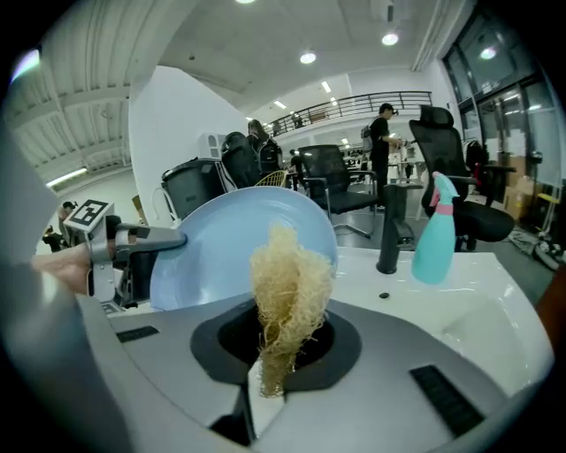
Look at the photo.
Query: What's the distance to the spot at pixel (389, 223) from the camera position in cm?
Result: 20.5 cm.
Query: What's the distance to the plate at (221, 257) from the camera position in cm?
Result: 19.1 cm.
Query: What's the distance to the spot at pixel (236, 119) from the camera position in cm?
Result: 268.1 cm.
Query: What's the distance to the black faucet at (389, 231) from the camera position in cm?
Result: 20.8 cm.
